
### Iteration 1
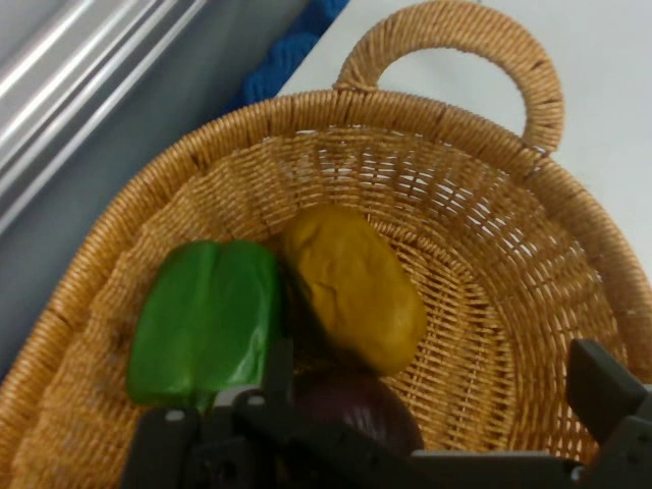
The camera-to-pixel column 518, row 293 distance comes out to 333mm.
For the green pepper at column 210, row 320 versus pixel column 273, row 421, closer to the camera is pixel column 273, row 421.

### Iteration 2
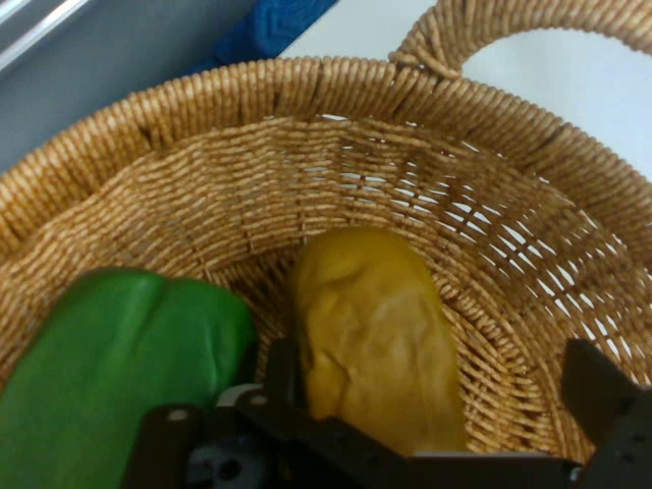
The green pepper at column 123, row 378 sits 166mm from the camera.
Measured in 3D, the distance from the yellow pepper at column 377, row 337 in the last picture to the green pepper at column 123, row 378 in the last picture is 69mm.
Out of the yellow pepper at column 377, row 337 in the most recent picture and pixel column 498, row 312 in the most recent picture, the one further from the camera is pixel column 498, row 312 in the most recent picture.

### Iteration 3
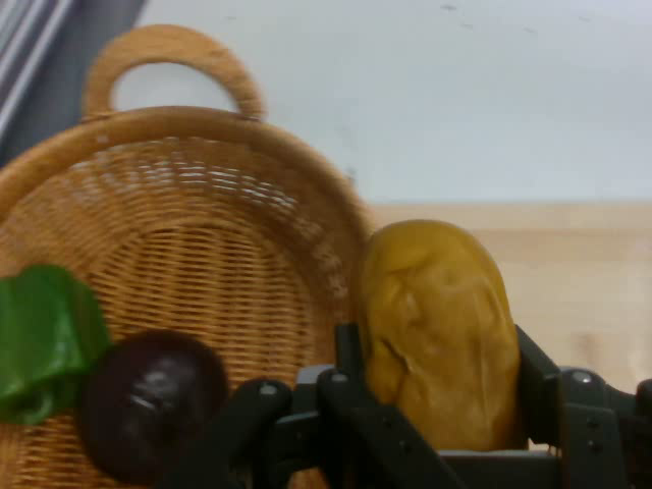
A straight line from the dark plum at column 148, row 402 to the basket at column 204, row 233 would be 140mm long.
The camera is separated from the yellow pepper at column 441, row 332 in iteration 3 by 149mm.
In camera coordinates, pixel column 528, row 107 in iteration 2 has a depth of 190mm.

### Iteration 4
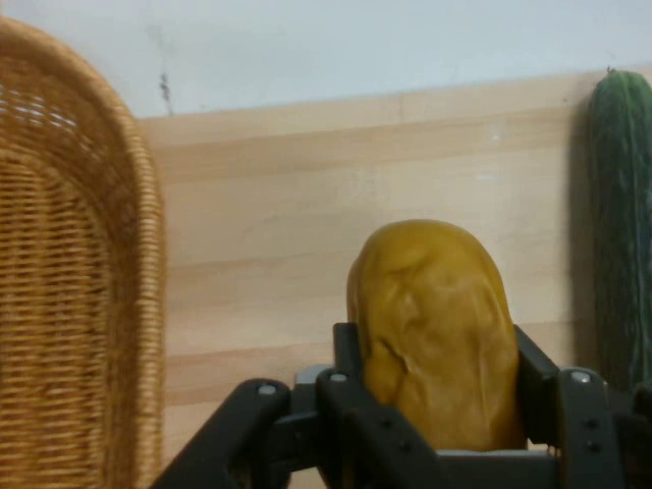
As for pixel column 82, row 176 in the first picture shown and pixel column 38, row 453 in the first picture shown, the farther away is pixel column 82, row 176 in the first picture shown.
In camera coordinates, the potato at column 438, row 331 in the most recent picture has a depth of 149mm.
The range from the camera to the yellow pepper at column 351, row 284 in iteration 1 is 288mm.
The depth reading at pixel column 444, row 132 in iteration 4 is 346mm.
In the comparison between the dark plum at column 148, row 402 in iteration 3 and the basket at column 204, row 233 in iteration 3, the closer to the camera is the dark plum.
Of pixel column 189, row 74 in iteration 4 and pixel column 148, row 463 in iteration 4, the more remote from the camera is pixel column 189, row 74 in iteration 4.
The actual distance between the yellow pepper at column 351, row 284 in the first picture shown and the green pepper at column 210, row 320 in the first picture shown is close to 67mm.
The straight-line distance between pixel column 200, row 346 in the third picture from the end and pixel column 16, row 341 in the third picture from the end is 66mm.
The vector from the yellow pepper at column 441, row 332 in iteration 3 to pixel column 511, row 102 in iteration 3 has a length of 348mm.
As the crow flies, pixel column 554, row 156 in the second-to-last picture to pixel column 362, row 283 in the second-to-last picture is 317mm.
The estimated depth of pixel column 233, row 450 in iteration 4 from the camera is 110mm.
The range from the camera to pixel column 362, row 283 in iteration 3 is 165mm.
